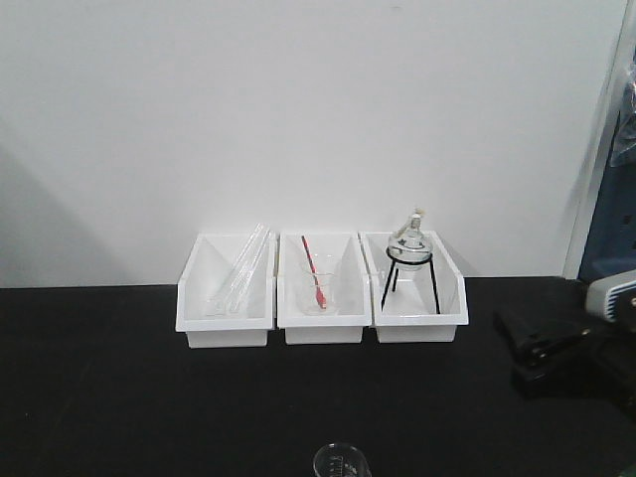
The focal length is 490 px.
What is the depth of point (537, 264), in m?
1.042
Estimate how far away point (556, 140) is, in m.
0.930
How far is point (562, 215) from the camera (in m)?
0.997
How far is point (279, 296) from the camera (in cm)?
80.8
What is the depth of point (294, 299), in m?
0.957
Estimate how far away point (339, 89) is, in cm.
87.1
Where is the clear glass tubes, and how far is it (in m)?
(245, 269), 0.966 m
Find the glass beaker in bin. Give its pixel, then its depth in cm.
(318, 288), 92.3 cm
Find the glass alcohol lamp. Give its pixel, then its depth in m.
(406, 254), 0.861 m
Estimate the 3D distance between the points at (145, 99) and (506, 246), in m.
0.766
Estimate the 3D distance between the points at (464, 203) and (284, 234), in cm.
36.3
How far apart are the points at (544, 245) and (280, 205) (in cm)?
55.6
